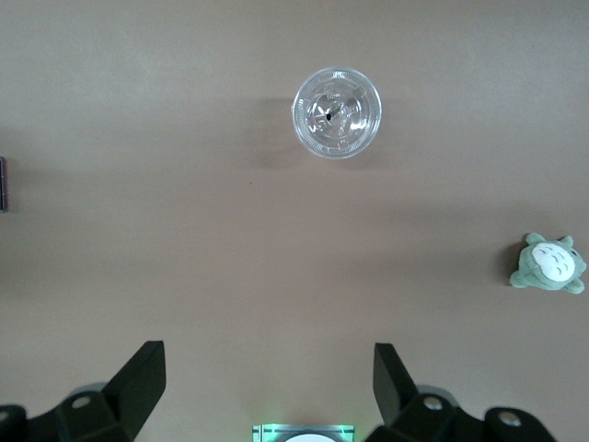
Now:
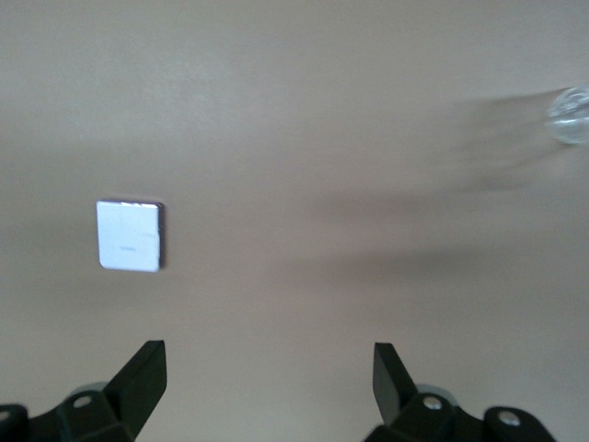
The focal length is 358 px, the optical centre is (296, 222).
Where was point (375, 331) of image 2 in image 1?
[183, 277]
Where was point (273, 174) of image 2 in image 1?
[98, 144]
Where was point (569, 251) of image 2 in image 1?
[329, 222]
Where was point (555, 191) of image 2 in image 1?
[315, 174]
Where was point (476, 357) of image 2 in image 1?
[264, 303]
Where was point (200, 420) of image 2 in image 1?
[43, 346]
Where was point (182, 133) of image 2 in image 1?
[21, 104]
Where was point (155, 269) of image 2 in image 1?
out of view
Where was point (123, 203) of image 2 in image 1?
out of view
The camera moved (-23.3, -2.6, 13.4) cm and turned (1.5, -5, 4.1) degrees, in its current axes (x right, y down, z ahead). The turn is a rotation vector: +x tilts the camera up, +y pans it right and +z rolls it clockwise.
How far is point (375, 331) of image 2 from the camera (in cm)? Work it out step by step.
In image 1: (183, 277)
Lens distortion: small
Without the rotation = (183, 277) rotated by (-1.5, 5, -4.1) degrees = (220, 292)
Parallax in x = 220 - 375 = -155 px
Pixels from centre = 220 - 296 = -76 px
Depth = (focal length * move right - pixels from centre * move ahead) / parallax = (358 * (-23.3) - (-76) * 13.4) / (-155) = (-8341.4 - (-1018.4)) / (-155) = -7323 / (-155) = 47.2 cm
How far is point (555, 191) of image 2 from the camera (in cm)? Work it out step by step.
In image 1: (315, 174)
Lens distortion: small
Without the rotation = (315, 174) rotated by (-1.5, 5, -4.1) degrees = (343, 181)
Parallax in x = 343 - 555 = -212 px
Pixels from centre = 343 - 296 = 47 px
Depth = (focal length * move right - pixels from centre * move ahead) / parallax = (358 * (-23.3) - 47 * 13.4) / (-212) = (-8341.4 - 629.8) / (-212) = -8971.2 / (-212) = 42.3 cm
